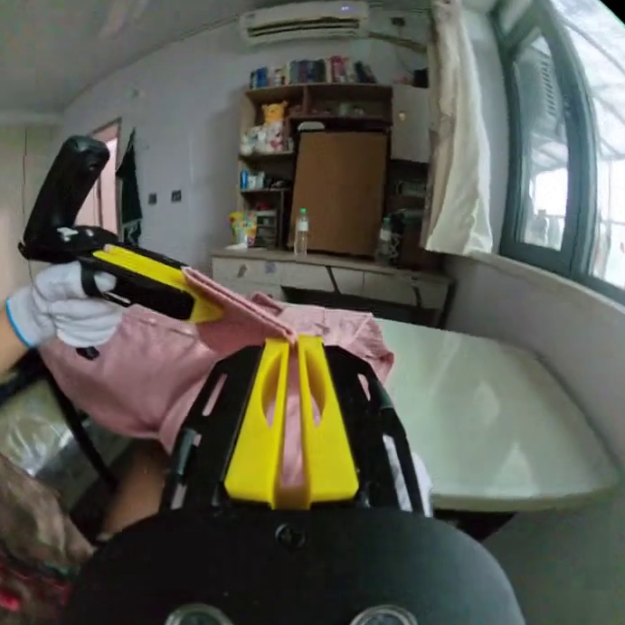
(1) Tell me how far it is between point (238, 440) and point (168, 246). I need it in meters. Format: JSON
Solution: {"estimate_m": 2.41}
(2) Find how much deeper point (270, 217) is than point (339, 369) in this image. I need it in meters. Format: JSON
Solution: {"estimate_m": 1.60}
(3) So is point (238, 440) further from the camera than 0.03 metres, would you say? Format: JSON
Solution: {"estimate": true}
